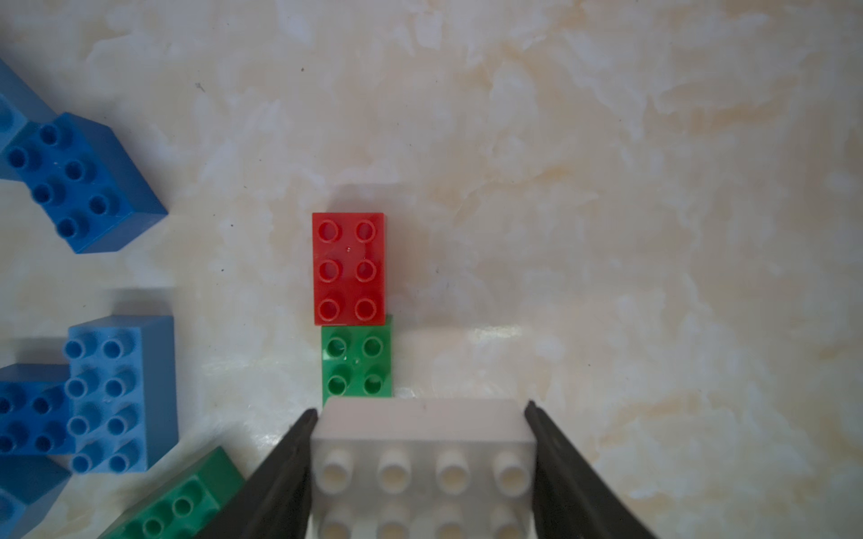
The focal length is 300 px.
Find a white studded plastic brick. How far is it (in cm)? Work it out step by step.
Pixel: (424, 468)
Edges: (312, 468), (534, 468)
Size in the image = 534 - 312 = 222 px
Physical size ≈ 5.6 cm
Distance = focal length * physical size / size in the image = 300 * 5.6 / 222 = 7.6 cm
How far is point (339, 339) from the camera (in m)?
0.134
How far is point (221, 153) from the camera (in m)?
0.150
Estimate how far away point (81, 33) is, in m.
0.145
